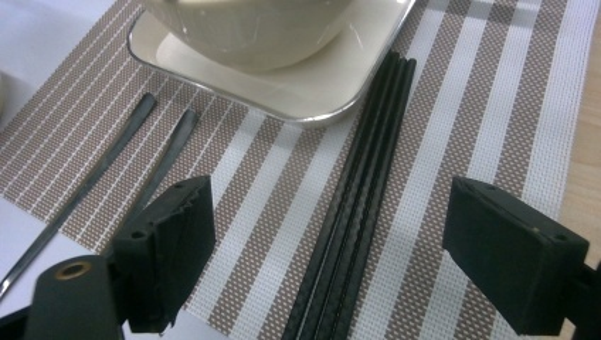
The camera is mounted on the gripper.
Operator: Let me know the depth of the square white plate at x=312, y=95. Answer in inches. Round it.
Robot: Approximately 6 in.
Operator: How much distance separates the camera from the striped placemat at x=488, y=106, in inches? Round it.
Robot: Close to 6 in.
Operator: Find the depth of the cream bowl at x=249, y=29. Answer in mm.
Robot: The camera is 120 mm from the cream bowl at x=249, y=29.
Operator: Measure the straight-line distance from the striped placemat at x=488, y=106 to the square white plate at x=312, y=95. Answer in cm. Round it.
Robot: ~9 cm
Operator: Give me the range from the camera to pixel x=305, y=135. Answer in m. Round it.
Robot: Roughly 0.16 m from the viewpoint.
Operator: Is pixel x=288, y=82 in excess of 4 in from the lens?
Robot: Yes
